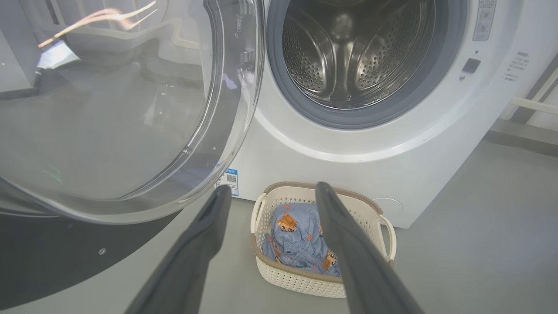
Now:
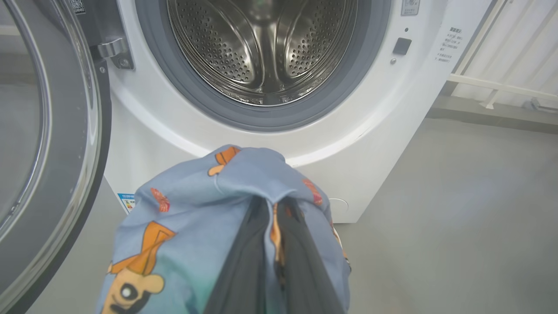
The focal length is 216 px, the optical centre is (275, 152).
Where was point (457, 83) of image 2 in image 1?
[534, 111]
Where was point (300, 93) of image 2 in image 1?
[369, 102]
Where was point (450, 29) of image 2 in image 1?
[518, 53]
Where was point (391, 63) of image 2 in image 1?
[460, 78]
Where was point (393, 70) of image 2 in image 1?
[461, 85]
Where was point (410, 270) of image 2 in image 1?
[460, 283]
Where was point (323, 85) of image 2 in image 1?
[395, 94]
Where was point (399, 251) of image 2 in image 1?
[451, 264]
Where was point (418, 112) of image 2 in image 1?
[483, 124]
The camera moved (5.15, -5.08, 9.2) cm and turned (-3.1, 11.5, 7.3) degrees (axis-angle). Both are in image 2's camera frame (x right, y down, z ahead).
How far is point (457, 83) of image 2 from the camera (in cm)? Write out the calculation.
In image 1: (534, 111)
Lens distortion: too large to triangulate
Depth by eye: about 132.2 cm
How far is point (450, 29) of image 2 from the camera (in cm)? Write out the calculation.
In image 1: (518, 53)
Lens distortion: too large to triangulate
Depth by eye: about 27.2 cm
